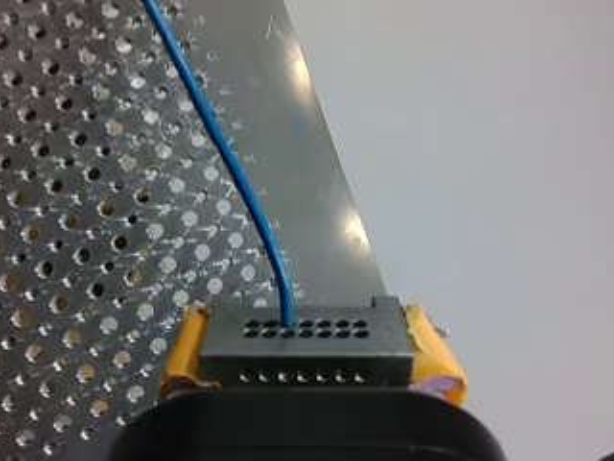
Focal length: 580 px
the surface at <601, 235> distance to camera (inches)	15
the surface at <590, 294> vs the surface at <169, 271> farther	surface at <590, 294>
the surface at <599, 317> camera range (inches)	15
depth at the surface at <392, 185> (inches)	14
